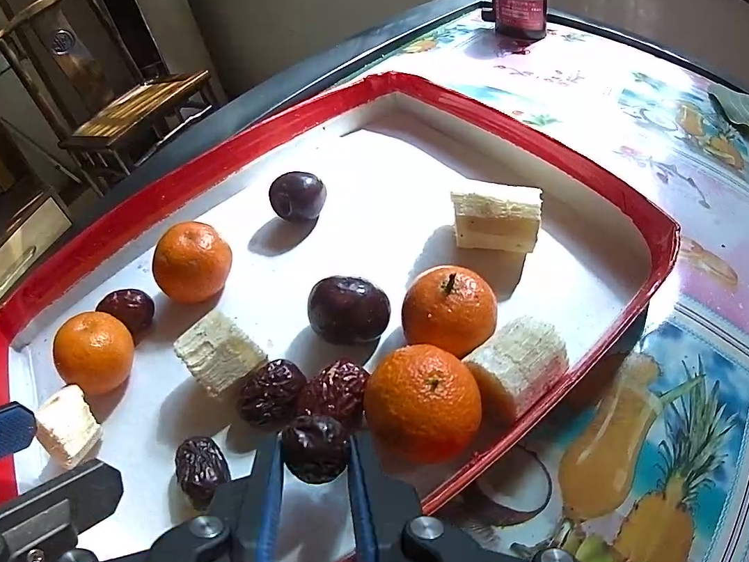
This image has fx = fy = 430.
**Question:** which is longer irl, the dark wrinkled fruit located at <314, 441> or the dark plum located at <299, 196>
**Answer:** The dark plum

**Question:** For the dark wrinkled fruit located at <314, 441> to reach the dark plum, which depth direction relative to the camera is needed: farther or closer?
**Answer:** Farther

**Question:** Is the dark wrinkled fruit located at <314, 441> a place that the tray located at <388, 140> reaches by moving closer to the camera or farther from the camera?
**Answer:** Closer

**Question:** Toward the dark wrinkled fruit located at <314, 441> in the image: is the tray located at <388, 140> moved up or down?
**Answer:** Down

